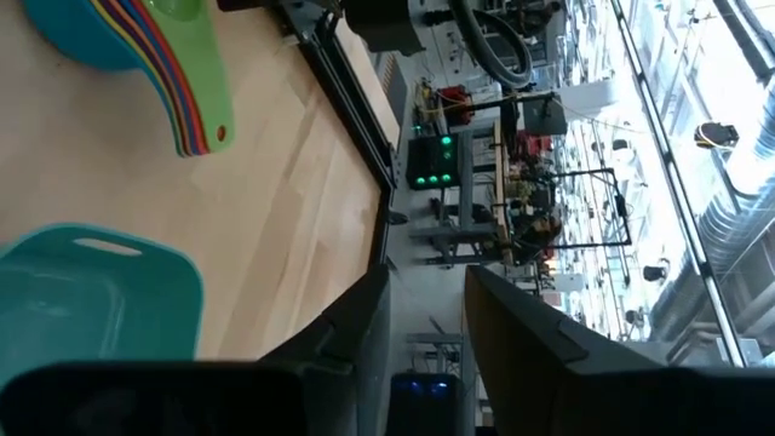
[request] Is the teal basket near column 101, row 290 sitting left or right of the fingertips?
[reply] left
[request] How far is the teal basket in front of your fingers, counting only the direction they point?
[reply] 11.0 centimeters
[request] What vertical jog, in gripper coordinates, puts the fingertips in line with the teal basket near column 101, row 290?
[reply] down 7.0 centimeters
